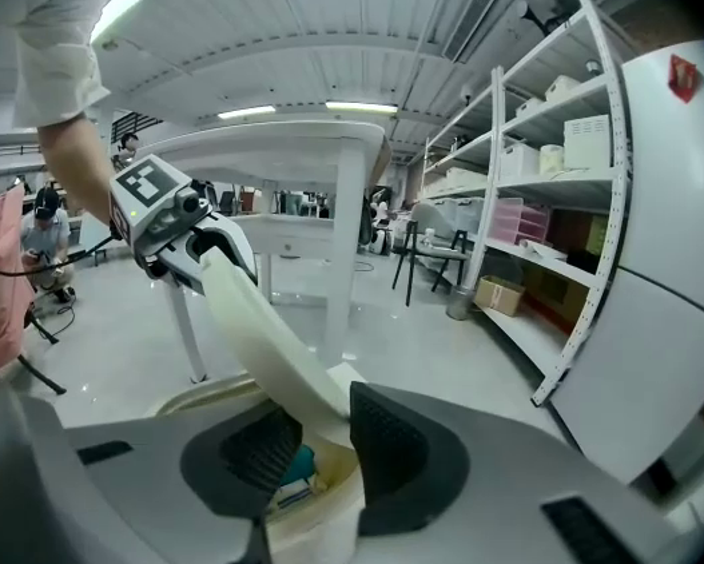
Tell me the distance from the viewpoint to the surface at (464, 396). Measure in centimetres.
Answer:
It's roughly 76.5 centimetres from the lens.
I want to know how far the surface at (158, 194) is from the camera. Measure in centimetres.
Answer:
It's about 15.1 centimetres away.
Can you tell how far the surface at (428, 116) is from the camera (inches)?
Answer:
About 135.3 inches.
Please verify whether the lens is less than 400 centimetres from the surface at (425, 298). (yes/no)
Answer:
Yes.
